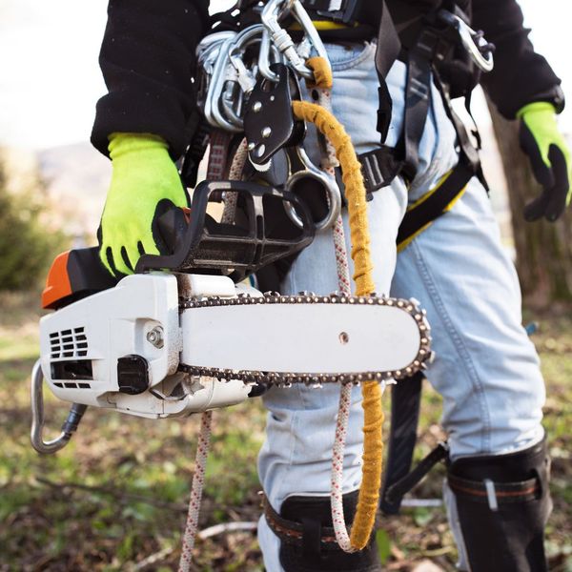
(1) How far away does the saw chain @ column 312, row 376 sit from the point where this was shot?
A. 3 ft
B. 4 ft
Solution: B
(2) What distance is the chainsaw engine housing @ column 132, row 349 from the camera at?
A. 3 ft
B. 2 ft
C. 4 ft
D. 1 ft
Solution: C
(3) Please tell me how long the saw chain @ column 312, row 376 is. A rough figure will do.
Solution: 1 ft
